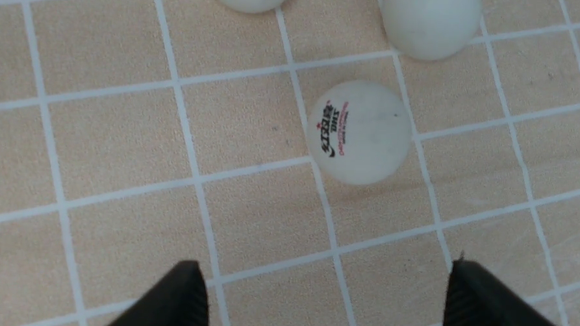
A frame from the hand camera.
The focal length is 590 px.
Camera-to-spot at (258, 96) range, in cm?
Estimated at 23.4 cm.

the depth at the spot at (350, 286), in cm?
22.9 cm, roughly.

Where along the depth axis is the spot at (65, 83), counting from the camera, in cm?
Around 21.7 cm.

